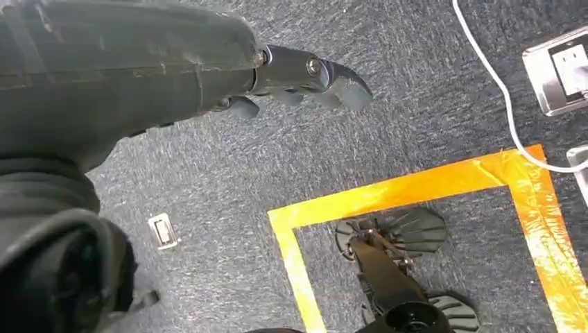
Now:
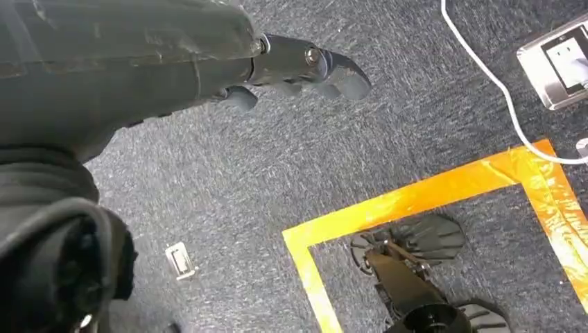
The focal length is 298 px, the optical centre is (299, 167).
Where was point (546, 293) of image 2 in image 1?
[517, 291]
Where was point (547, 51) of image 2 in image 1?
[553, 56]
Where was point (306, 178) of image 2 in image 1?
[297, 161]
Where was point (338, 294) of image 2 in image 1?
[318, 276]
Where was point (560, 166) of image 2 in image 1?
[548, 172]
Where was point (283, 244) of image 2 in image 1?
[268, 224]
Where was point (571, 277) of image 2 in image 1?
[542, 277]
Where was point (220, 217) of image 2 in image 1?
[206, 192]
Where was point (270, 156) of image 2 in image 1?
[262, 135]
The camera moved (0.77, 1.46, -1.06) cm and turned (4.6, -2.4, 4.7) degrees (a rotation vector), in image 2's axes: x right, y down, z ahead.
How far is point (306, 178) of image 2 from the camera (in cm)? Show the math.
In image 1: (297, 161)
Lens distortion: small
Corrected for the turn = (297, 161) rotated by (-4.6, 2.4, -4.7) degrees = (310, 185)
Disparity in y = 185 - 178 = 7 px, too small to triangulate
Depth by eye ≈ 74.9 cm
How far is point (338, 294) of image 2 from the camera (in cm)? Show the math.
In image 1: (318, 276)
Lens distortion: small
Corrected for the turn = (318, 276) rotated by (-4.6, 2.4, -4.7) degrees = (342, 302)
Disparity in y = 302 - 294 = 8 px, too small to triangulate
Depth by eye ≈ 75.0 cm
